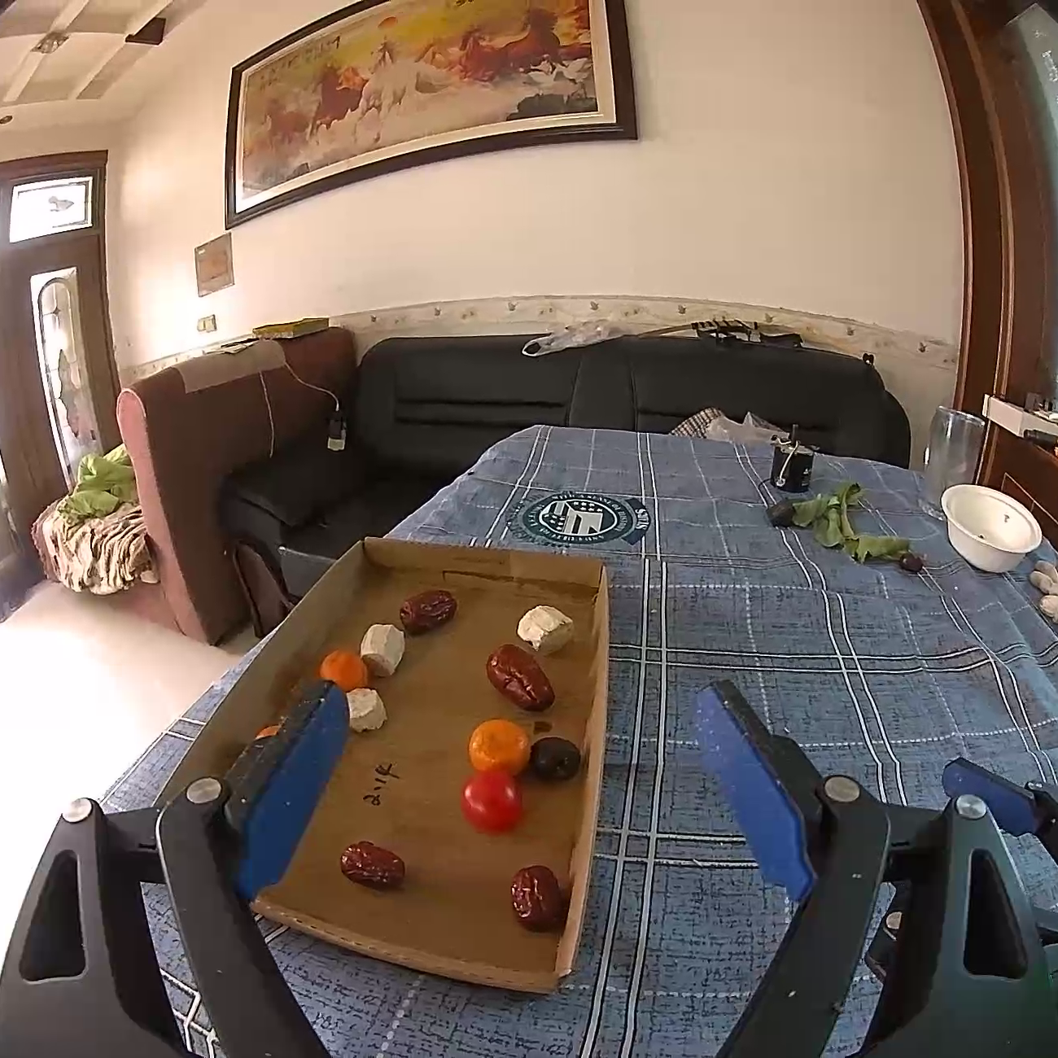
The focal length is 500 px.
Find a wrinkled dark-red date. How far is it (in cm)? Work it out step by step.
Location: (514, 674)
Edge pixels: (494, 651), (549, 707)
Apparent size = √((549 - 494)² + (707 - 651)²) = 78 px
Real size ≈ 4.8 cm
Distance = focal length · real size / apparent size = 500 · 4.8 / 78 = 30.8 cm
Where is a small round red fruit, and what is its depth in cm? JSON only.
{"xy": [491, 795], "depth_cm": 21.5}
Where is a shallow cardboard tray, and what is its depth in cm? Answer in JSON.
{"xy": [396, 780], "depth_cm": 24.5}
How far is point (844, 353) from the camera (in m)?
1.33
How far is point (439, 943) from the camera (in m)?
0.17
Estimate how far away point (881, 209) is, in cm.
106.0
